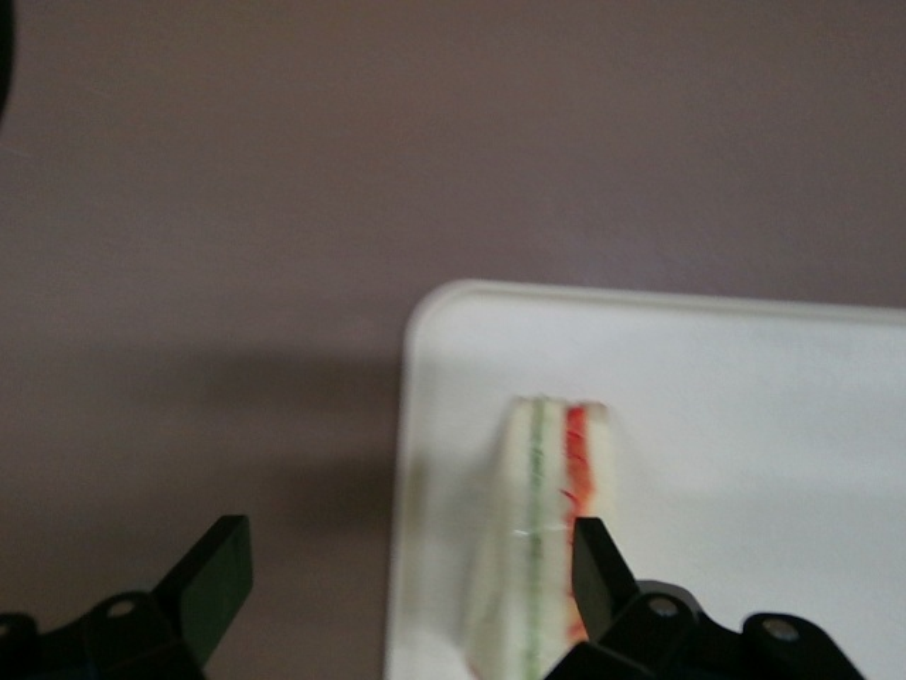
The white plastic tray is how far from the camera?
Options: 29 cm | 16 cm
29 cm
